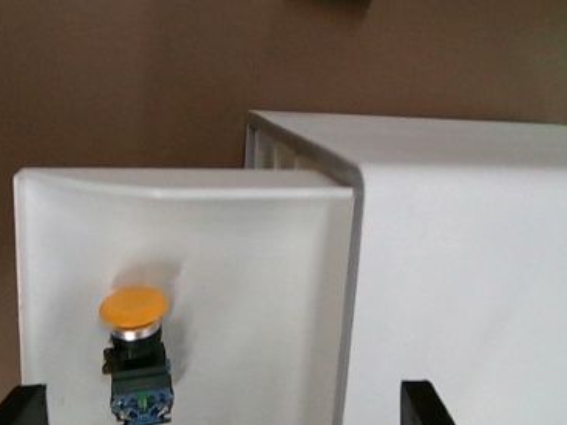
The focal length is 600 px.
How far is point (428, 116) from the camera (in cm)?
62.5
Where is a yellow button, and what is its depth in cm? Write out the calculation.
Location: (132, 308)
Endpoints: (101, 308), (167, 308)
Span in the image = 167 − 101 = 66 px
Physical span ≈ 3.7 cm
Depth = focal length × physical span ÷ span in the image = 600 × 3.7 ÷ 66 = 33.6 cm
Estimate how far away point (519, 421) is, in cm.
38.3
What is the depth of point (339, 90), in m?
0.593
